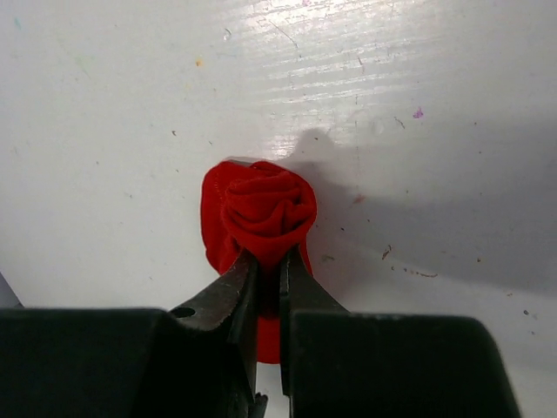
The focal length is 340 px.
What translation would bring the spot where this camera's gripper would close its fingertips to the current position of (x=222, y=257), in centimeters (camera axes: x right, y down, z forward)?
(-2.7, 0.7, 2.7)

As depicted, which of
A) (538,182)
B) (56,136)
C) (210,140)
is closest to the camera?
(538,182)

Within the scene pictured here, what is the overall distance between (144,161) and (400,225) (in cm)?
15.2

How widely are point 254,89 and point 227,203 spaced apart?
1.94 inches

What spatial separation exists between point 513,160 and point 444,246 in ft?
0.135

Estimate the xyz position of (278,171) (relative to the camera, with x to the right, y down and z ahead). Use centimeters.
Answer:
(-0.3, -1.6, 15.3)

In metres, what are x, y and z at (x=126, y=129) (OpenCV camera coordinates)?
(-0.094, -0.046, 0.200)

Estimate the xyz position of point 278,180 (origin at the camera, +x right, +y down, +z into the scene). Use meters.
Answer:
(-0.003, -0.011, 0.138)

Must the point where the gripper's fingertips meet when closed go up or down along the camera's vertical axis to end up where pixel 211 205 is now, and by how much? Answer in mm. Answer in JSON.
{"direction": "up", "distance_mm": 20}

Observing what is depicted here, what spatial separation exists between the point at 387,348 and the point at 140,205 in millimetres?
227

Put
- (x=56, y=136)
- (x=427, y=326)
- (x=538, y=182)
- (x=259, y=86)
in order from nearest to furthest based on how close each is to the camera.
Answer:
1. (x=427, y=326)
2. (x=538, y=182)
3. (x=259, y=86)
4. (x=56, y=136)

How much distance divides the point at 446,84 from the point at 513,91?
19mm

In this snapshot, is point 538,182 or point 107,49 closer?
point 538,182

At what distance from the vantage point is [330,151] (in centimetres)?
14.0

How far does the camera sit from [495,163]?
0.111m

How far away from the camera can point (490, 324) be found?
0.138m

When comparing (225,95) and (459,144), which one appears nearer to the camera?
(459,144)

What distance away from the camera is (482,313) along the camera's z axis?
13.8 cm

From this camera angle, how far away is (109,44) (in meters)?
0.175

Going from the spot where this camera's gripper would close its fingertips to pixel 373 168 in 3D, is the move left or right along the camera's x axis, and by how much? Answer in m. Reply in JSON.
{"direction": "right", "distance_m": 0.040}

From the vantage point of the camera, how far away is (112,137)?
211mm

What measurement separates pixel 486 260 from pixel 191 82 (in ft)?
0.481

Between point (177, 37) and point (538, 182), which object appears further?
point (177, 37)

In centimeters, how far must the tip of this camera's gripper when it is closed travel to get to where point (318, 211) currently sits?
2.7

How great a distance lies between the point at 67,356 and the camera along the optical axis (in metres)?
0.032

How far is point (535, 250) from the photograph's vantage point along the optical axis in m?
0.117

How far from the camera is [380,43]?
0.366 ft
